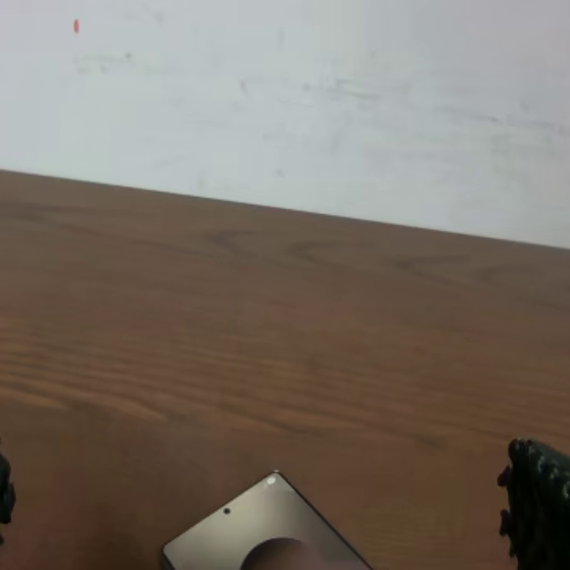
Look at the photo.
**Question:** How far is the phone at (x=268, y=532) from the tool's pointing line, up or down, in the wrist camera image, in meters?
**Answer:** 0.151 m down.

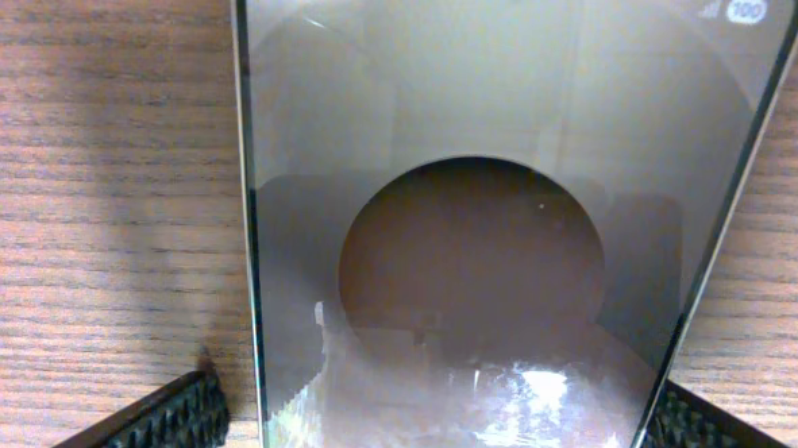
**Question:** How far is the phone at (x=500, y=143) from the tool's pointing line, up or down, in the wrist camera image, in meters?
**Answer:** 0.055 m up.

